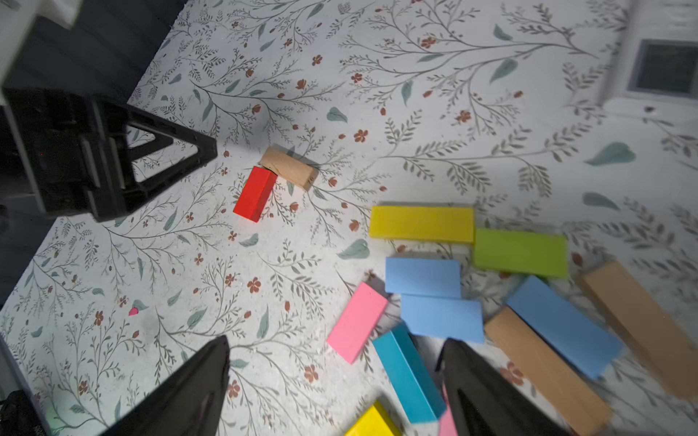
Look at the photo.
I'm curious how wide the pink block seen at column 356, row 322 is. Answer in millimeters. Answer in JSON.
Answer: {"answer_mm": 29}
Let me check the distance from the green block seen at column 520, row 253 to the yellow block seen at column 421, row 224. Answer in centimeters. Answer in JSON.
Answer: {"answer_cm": 7.7}
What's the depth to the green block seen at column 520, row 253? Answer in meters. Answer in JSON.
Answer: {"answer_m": 0.190}
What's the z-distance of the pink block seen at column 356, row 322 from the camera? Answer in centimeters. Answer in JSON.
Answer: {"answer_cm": 21.4}
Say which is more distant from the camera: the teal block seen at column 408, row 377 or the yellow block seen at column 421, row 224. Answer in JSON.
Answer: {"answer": "yellow block"}
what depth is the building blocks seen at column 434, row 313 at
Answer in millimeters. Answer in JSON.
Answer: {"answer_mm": 197}
